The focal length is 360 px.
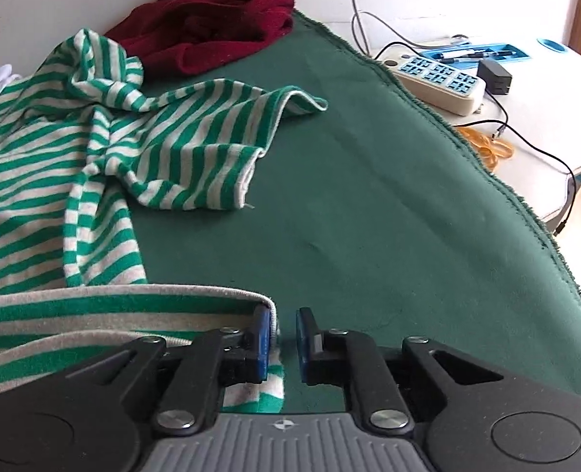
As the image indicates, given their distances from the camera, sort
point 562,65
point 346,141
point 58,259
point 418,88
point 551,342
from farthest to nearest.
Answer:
point 562,65 → point 418,88 → point 346,141 → point 58,259 → point 551,342

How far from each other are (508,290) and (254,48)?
355 millimetres

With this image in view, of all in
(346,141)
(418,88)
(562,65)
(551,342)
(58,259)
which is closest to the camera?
(551,342)

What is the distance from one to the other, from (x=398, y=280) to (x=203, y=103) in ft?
0.71

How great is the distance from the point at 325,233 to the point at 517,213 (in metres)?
0.13

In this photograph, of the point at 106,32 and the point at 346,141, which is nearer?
the point at 346,141

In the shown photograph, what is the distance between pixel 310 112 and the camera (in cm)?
28.4

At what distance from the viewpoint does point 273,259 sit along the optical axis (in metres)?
0.20

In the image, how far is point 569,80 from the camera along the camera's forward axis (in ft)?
1.79

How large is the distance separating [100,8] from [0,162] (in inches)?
15.58

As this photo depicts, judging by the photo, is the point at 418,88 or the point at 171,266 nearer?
the point at 171,266

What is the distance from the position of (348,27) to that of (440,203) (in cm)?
55.1

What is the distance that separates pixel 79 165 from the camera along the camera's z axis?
24.9 centimetres

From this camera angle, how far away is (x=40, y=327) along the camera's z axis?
130 millimetres

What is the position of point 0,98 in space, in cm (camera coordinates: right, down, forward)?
(-32.7, -15.3, 29.0)

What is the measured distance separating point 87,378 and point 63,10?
64.7cm

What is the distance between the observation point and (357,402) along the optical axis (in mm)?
64

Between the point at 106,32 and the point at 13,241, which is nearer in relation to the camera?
the point at 13,241

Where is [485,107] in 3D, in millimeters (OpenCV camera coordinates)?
(300, -193, 476)

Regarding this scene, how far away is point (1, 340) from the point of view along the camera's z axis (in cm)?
12.9

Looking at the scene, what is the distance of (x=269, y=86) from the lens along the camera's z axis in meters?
0.33

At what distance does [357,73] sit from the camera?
32.5cm

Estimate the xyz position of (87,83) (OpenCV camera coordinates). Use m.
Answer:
(-0.184, -0.138, 0.272)
